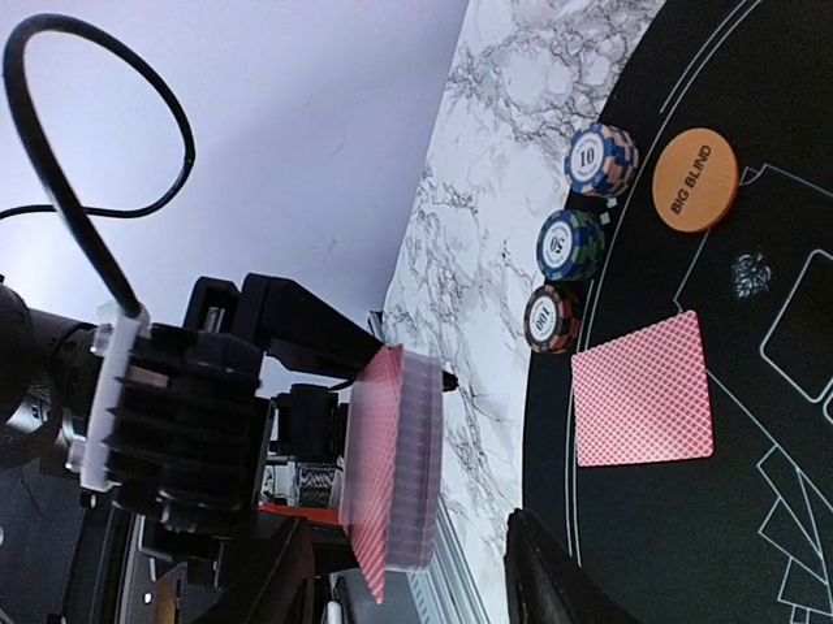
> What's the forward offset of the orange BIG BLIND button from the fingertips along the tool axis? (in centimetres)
11.2
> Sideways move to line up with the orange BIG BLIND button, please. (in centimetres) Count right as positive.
12.8
